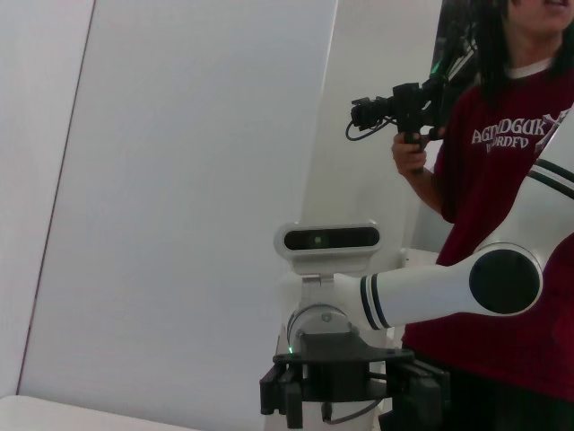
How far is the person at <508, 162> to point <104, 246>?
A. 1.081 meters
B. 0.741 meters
B.
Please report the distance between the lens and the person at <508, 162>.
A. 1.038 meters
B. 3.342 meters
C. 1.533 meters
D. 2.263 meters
A.
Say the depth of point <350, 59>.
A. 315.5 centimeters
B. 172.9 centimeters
B.
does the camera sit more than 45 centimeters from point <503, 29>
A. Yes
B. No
A.
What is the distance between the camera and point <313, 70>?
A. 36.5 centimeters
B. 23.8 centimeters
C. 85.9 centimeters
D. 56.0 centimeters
C.
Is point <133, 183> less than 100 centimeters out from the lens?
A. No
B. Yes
B.
